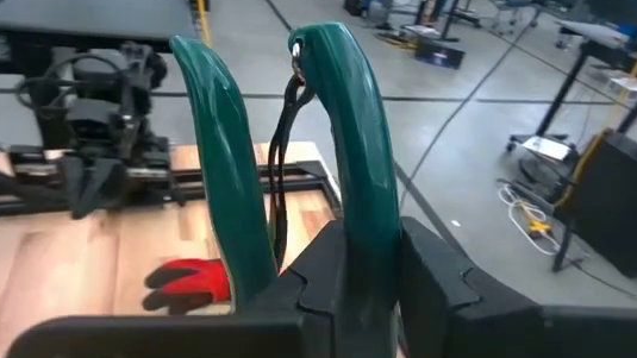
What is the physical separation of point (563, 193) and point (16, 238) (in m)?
2.67

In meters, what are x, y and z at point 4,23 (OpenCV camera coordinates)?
(-0.718, -0.357, 0.890)

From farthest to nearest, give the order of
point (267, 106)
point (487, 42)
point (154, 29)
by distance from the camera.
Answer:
1. point (487, 42)
2. point (267, 106)
3. point (154, 29)

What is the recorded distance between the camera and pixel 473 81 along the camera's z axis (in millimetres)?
4149

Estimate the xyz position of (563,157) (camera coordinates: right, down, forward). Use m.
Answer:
(1.740, -0.152, 2.645)

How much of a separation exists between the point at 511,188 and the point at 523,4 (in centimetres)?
483.1

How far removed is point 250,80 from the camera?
3212 mm

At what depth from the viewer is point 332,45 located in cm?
8.3

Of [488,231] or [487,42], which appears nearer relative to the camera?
[488,231]

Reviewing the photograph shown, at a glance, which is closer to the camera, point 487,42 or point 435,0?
point 435,0

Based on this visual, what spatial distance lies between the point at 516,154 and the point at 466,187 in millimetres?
775

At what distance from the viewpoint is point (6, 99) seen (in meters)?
2.40

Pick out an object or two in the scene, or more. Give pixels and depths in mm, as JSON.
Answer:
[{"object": "green-handled pruning shears", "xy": [361, 132], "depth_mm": 87}]

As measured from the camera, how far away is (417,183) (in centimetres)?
244.8

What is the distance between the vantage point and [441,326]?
6.7 centimetres

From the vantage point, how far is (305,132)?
2.74m

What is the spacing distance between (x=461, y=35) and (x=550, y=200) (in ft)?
12.83

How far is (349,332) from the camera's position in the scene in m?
0.10
